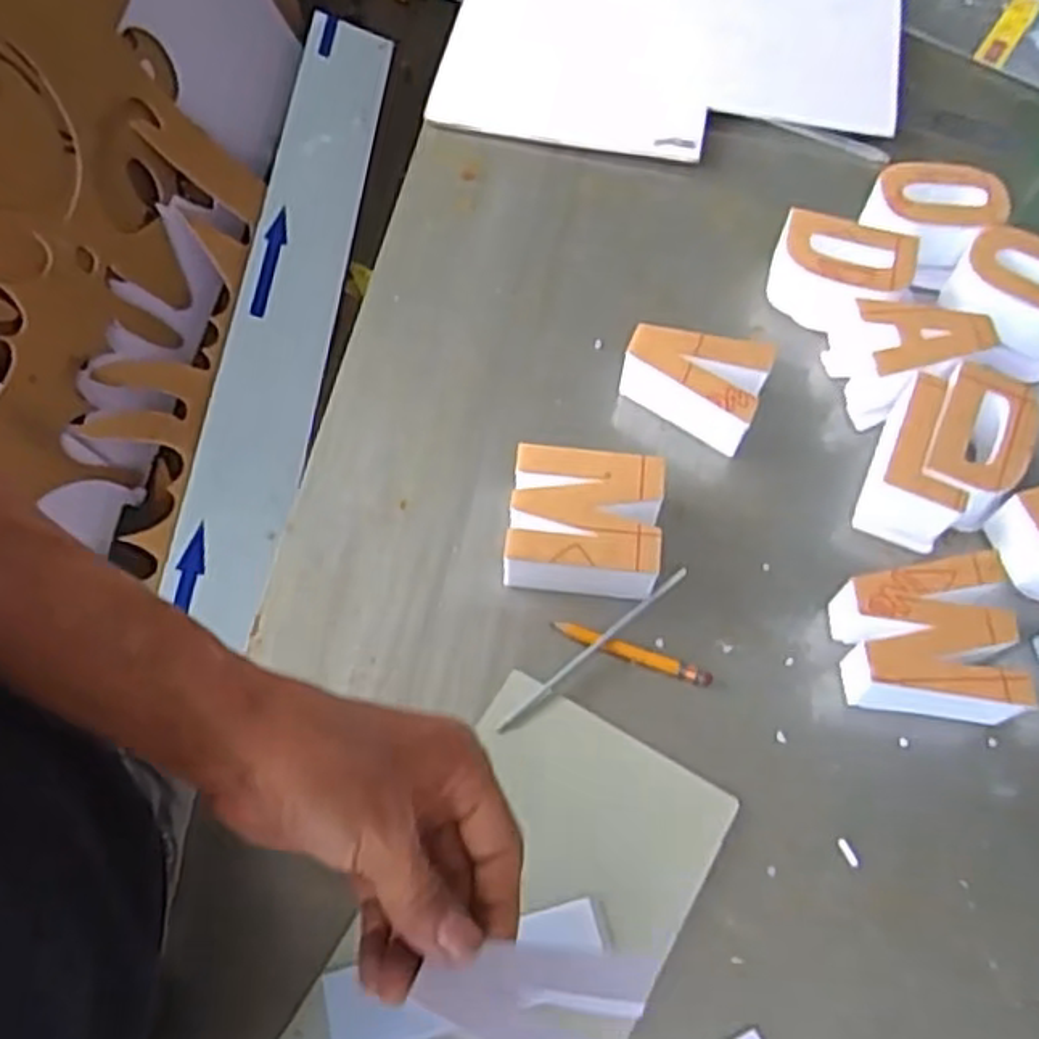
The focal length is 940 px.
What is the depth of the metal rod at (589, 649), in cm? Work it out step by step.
Opposite edges: (497, 731), (684, 568)
True size parallel to the image plane: about 13.6 cm
Apparent size = sqrt((684 - 497)^2 + (731 - 568)^2) = 248 px
Distance = focal length * true size / apparent size = 940 * 13.6 / 248 = 51.5 cm
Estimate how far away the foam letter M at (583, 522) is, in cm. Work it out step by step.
Opposite edges: (505, 536), (662, 535)
True size parallel to the image plane: about 8.9 cm
Apparent size = sqrt((662 - 505)^2 + (536 - 535)^2) = 157 px
Distance = focal length * true size / apparent size = 940 * 8.9 / 157 = 53.3 cm
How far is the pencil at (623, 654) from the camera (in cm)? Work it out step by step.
Opposite edges: (552, 625), (712, 682)
True size parallel to the image plane: about 9.3 cm
Apparent size = sqrt((712 - 552)^2 + (682 - 625)^2) = 170 px
Distance = focal length * true size / apparent size = 940 * 9.3 / 170 = 51.4 cm
